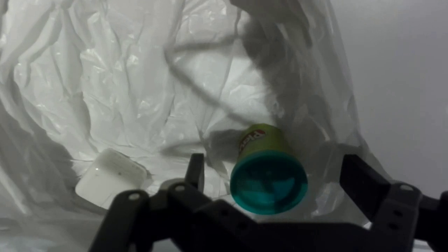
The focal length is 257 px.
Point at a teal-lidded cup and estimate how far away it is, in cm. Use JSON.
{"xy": [269, 171], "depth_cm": 17.4}
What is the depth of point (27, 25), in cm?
17.8
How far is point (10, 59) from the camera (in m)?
0.190
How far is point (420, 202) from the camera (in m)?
0.110
